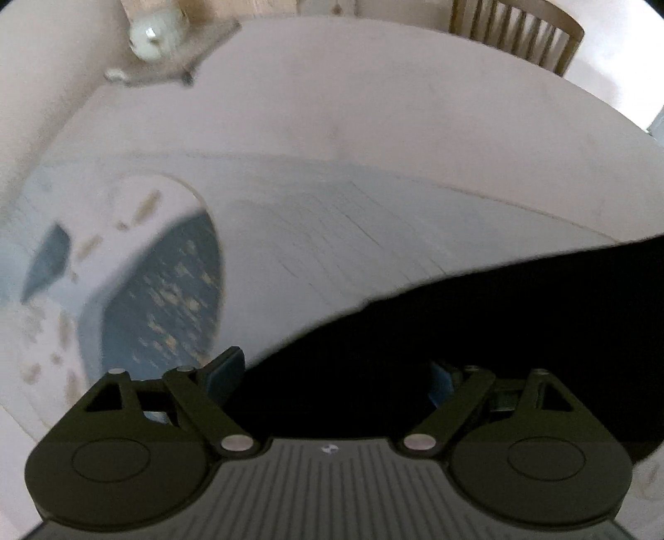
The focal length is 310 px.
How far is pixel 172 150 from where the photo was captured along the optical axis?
0.25 meters

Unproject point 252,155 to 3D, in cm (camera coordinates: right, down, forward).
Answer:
(-6.9, -10.7, 24.4)

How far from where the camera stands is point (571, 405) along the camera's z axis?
0.07 meters

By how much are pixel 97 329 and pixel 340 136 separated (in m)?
0.26

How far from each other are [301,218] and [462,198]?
127 millimetres

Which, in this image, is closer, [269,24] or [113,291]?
[113,291]

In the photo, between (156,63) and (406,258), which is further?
(156,63)

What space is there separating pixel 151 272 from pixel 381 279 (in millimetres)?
171

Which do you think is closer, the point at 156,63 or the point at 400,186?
the point at 400,186

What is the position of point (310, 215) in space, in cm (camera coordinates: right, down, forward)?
(-1.7, -4.7, 22.2)

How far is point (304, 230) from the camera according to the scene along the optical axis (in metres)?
0.22

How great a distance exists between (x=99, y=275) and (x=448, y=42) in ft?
1.66

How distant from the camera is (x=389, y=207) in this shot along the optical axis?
0.734 feet

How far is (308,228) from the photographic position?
0.718ft

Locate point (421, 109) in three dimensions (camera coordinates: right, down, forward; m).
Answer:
(0.085, -0.168, 0.264)

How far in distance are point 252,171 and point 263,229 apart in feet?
0.19

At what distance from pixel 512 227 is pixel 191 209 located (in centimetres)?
25.8

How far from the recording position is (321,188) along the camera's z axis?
23.1 cm

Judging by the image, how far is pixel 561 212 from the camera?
0.22m

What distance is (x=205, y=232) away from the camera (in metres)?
0.22

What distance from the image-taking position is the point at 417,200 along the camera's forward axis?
22.6cm
